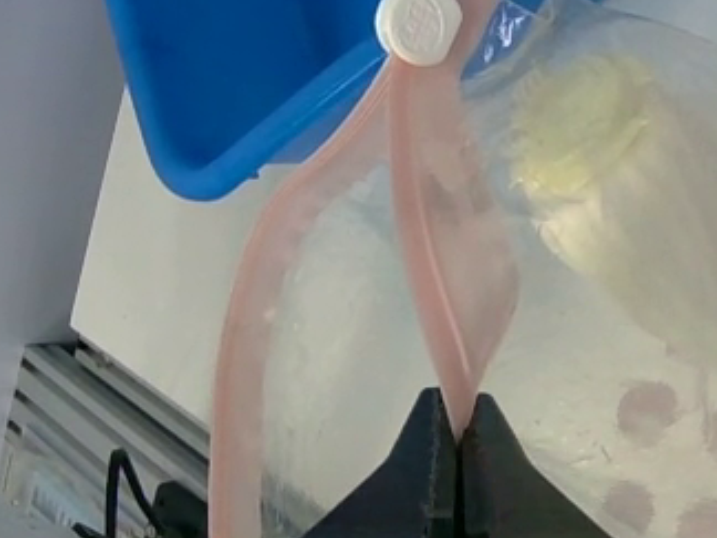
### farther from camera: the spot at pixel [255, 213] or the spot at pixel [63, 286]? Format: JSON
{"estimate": "spot at pixel [63, 286]"}

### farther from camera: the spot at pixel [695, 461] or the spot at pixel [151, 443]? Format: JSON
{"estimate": "spot at pixel [151, 443]"}

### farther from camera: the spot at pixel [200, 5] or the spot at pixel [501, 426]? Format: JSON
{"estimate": "spot at pixel [200, 5]"}

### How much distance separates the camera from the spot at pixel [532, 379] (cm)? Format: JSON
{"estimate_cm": 45.9}

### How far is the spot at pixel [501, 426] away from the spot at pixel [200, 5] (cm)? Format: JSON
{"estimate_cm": 44.4}

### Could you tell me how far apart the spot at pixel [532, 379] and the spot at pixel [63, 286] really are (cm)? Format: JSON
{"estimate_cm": 47.5}

